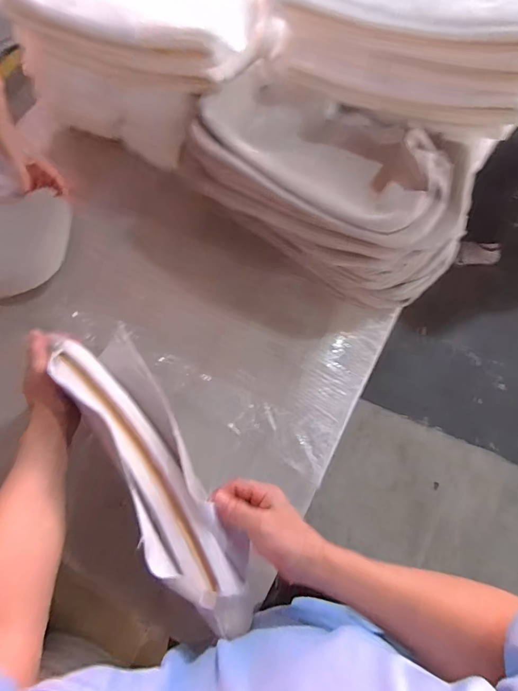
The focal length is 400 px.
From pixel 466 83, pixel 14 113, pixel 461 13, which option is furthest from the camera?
pixel 14 113

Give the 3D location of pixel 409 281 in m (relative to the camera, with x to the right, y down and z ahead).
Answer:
(0.273, -0.116, 0.733)

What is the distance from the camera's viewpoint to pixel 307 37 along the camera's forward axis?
698 mm

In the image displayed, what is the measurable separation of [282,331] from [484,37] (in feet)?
1.80

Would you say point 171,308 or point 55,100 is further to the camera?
point 55,100

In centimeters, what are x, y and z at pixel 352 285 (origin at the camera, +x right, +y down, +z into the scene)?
(17.0, -10.9, 73.5)

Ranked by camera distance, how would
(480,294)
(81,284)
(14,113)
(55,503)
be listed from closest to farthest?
(55,503) → (81,284) → (14,113) → (480,294)

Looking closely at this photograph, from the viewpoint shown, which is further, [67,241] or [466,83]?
[67,241]

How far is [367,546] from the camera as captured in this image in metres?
1.27

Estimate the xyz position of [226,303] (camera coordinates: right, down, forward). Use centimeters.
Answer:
(-6.5, -8.4, 80.3)

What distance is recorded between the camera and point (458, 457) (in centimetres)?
133.8

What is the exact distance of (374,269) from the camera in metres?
0.69

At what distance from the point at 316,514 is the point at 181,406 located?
2.642 feet

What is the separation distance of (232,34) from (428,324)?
1190 mm

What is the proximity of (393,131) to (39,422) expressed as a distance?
742 millimetres

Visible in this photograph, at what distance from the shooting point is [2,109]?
844 millimetres

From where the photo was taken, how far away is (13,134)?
2.861 feet

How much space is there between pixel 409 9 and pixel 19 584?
0.90m

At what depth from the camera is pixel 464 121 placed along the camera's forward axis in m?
0.69

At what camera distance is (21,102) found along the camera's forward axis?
87.2cm

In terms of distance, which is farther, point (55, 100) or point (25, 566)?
point (55, 100)

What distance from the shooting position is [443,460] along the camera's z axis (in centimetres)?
134.3

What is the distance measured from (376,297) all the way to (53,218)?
665 millimetres
